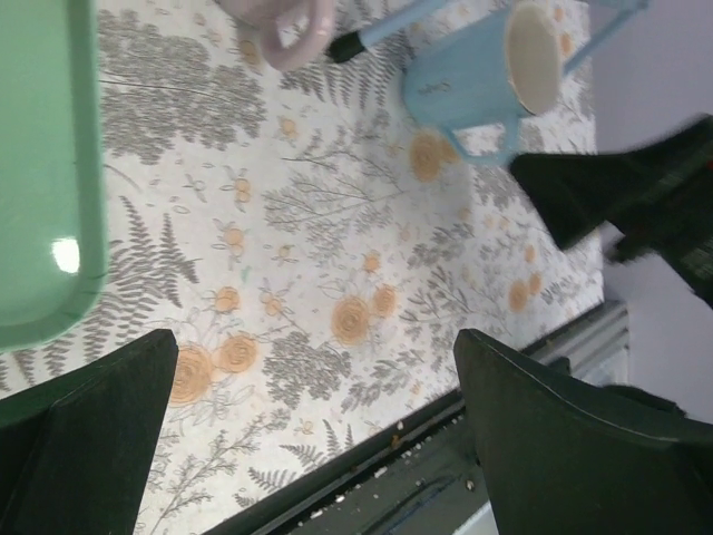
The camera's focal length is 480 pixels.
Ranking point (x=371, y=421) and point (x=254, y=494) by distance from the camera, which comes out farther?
Looking at point (x=371, y=421) and point (x=254, y=494), the one further back is point (x=371, y=421).
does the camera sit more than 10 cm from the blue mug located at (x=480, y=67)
Yes.
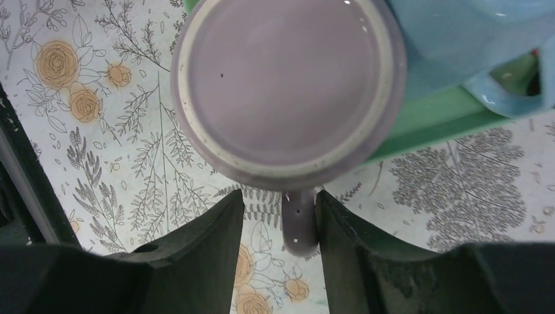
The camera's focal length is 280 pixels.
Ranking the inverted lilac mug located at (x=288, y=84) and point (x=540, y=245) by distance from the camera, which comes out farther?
Looking at the inverted lilac mug located at (x=288, y=84) and point (x=540, y=245), the one further back is the inverted lilac mug located at (x=288, y=84).
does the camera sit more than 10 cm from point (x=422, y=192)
Yes.
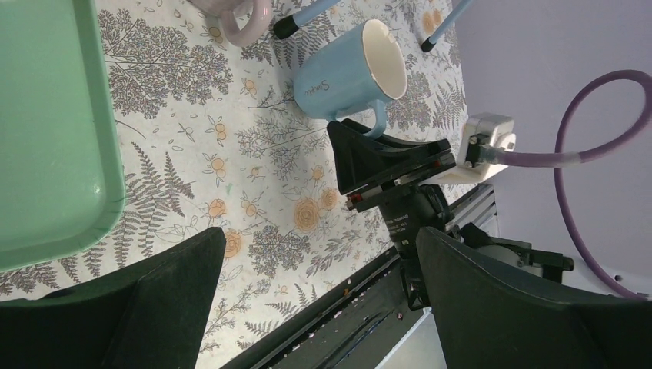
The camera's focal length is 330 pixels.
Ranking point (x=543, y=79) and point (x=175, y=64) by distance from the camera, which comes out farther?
Looking at point (x=543, y=79) and point (x=175, y=64), the one further back is point (x=543, y=79).
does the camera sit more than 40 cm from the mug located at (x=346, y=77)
No.
